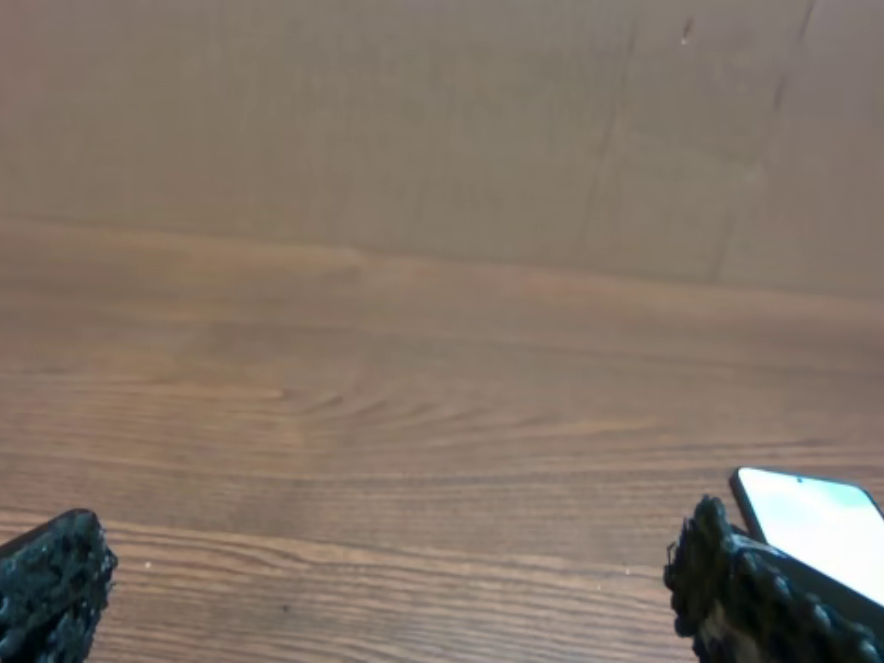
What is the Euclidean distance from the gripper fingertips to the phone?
My estimate: 0.331 m.
